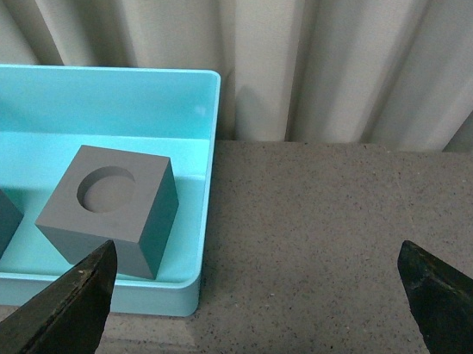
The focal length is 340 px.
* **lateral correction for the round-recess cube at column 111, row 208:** left
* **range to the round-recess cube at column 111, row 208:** 30 centimetres
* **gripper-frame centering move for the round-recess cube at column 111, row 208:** 11 centimetres to the left and 11 centimetres down
